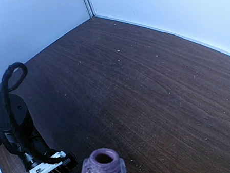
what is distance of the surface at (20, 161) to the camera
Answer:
374 mm or so.
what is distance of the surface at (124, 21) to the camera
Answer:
757 mm or so.
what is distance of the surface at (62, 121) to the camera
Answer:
438 mm or so.
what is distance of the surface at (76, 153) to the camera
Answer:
366 mm or so.
